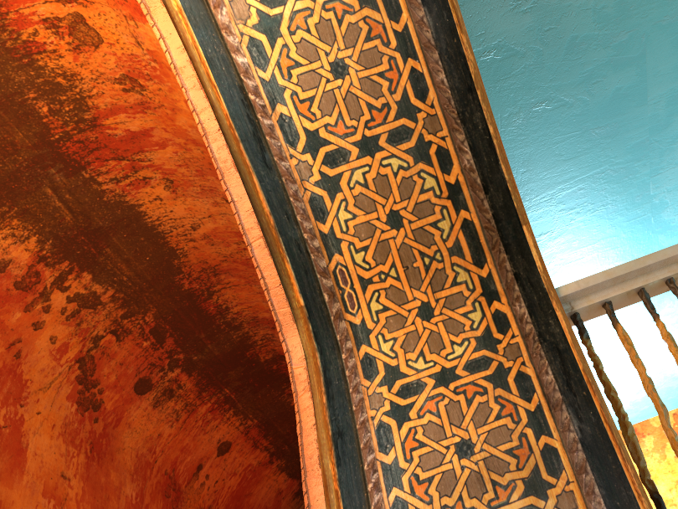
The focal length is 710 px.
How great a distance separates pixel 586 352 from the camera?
18.9 feet

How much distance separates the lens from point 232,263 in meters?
5.60

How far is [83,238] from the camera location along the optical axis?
5.14 m

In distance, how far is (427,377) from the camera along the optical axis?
2.99 m

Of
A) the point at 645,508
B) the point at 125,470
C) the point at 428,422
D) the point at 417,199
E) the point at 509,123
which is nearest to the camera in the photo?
the point at 645,508

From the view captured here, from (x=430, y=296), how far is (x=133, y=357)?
3.20 metres

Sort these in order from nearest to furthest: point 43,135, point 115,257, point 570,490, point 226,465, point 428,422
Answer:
point 570,490
point 428,422
point 43,135
point 115,257
point 226,465

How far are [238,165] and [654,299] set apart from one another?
12.1ft

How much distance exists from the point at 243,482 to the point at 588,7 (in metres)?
5.26

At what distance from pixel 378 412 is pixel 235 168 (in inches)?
48.8

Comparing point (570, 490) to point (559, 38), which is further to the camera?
point (559, 38)

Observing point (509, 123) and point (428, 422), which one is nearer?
point (428, 422)

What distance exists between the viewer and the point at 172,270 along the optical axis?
559 centimetres

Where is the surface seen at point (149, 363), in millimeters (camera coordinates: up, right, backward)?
(-835, -1381, -5843)

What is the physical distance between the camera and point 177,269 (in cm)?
560

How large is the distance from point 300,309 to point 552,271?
2.37 m

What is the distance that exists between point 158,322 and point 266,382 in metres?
1.29

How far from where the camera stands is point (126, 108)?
182 inches

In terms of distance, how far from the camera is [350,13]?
10.3ft

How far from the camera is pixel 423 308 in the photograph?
125 inches

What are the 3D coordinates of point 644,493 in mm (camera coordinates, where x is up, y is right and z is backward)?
(-838, 1064, -2306)

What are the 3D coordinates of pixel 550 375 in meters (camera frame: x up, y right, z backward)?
(-0.49, 0.85, -2.76)

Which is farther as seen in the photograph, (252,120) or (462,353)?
(252,120)
